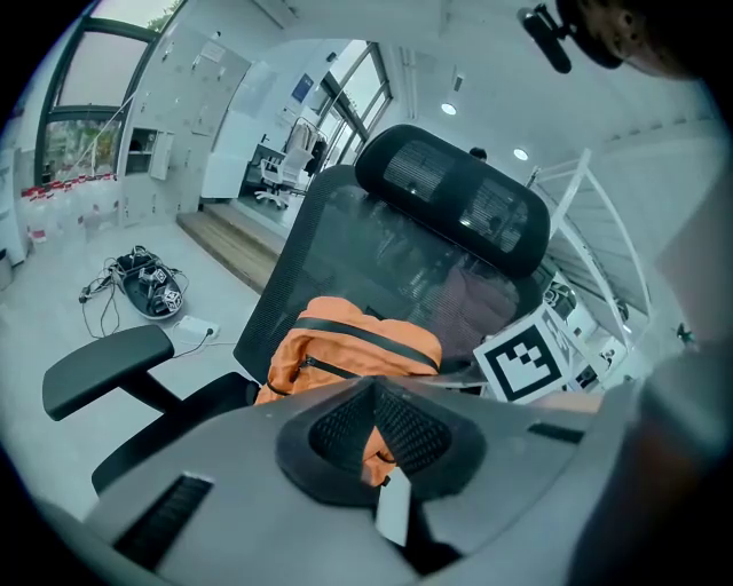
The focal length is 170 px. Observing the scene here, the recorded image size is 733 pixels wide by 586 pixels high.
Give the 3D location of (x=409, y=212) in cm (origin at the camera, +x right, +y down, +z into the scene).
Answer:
(7.1, -14.8, 30.3)

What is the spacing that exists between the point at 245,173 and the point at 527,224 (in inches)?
113.53

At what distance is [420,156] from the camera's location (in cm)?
25.5

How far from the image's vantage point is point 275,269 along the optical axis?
12.56 inches

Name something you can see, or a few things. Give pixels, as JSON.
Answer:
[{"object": "small white tag", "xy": [392, 508]}]

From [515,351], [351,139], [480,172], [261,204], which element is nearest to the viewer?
[515,351]

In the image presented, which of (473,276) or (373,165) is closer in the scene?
(373,165)

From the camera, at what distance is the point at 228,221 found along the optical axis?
147.2cm

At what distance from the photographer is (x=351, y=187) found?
310 mm

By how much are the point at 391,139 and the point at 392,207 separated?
12.4 cm

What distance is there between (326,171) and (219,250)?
154.6 cm

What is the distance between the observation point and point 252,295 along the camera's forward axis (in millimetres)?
1176

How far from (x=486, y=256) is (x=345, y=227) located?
0.880 ft

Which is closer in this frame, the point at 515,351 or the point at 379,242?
the point at 515,351

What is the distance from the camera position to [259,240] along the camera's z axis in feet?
4.907

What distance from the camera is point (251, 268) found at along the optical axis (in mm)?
1270

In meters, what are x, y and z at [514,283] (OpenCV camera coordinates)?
(0.283, -0.015, 0.283)

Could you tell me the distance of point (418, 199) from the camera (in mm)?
282
